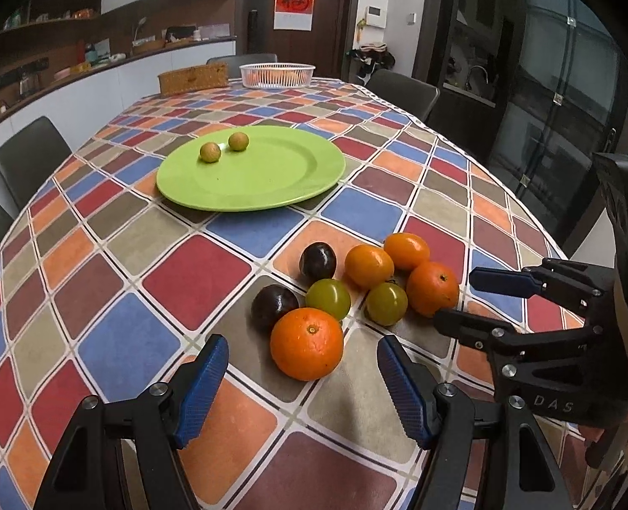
how far pixel [210, 76] from pixel [131, 265]
Give it in cm.
Answer:
About 86.6 centimetres, straight-line.
how far pixel [179, 331] from pixel [361, 360]
Give it in cm.
Answer:
About 12.0 centimetres, straight-line.
how far pixel [212, 386] from pixel [183, 122]
Give it in cm.
Answer:
About 54.3 centimetres, straight-line.
Compute the depth of pixel [212, 386] in camera coordinates. Give it in cm.
Answer:
Pixel [212, 386] sits about 9.1 centimetres away.
Please compare pixel [210, 76] and pixel [361, 360] and say which is nearer to the camera.
Answer:
Pixel [361, 360] is closest.
How far off is pixel [131, 265] from whoever took this picture? Give it in cm.
Answer:
The camera is 18.2 centimetres from pixel [131, 265].
